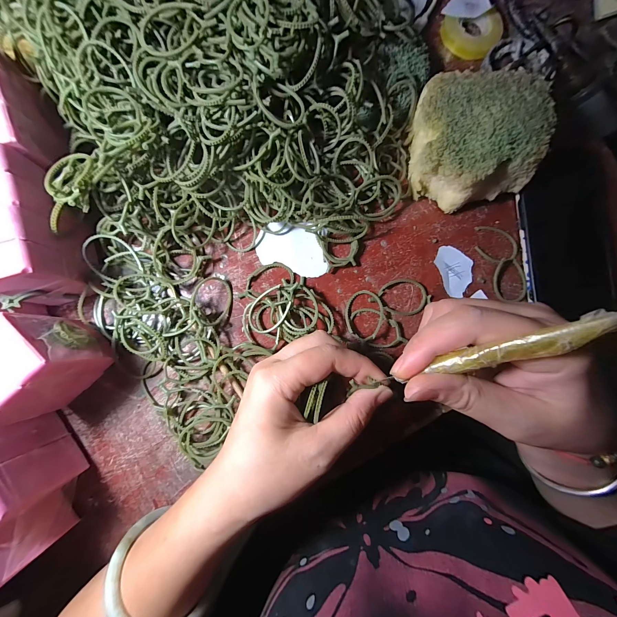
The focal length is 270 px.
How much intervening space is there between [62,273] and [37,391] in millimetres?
78

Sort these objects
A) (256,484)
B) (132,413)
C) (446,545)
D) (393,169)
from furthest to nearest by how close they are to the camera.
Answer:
(393,169)
(132,413)
(446,545)
(256,484)

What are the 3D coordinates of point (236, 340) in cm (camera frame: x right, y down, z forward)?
(-6.3, 2.8, 23.1)

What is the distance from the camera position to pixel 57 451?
19.6cm

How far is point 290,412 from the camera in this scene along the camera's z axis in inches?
6.03

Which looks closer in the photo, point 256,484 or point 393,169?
point 256,484

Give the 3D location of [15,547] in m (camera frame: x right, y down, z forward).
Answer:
(-0.172, 0.140, 0.157)

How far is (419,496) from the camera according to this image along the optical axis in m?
0.227

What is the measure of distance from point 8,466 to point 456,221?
0.380 meters

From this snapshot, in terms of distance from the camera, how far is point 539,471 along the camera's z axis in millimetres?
211

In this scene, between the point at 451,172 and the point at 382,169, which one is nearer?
the point at 451,172

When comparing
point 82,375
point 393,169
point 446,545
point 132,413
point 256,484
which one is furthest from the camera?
point 393,169

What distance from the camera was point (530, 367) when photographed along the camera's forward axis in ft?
0.429

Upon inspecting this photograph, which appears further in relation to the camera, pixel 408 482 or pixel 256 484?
pixel 408 482

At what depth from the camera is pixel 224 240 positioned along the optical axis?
0.234m

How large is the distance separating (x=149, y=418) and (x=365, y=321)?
0.656ft

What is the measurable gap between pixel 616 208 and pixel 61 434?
53.2 centimetres

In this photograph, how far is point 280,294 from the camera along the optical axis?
226 millimetres

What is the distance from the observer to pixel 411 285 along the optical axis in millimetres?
243

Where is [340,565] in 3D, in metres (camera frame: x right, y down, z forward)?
(0.022, 0.179, 0.186)

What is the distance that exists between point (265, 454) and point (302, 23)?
28.5cm

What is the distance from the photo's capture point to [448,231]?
0.824 feet

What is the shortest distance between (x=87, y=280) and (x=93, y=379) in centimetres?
8.0
